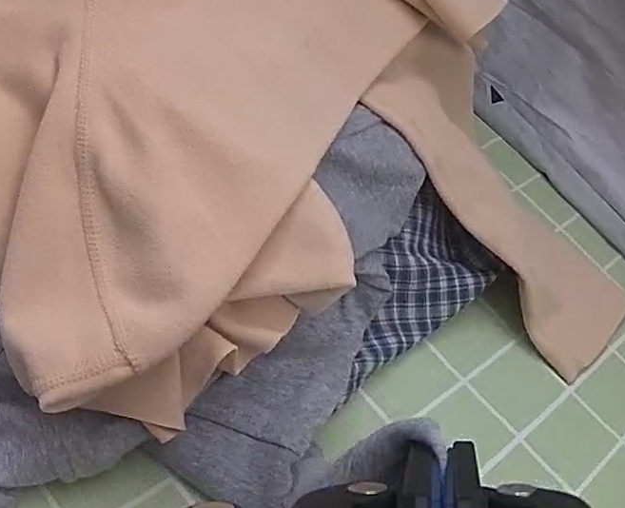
Find the depth of the point at (316, 285). In centimeters, please. Digits only.
25.5
Find the depth of the point at (341, 49). In centimeters, please. Digits only.
31.2
Find the depth of the point at (539, 164). In centimeters, please. Digits only.
45.0
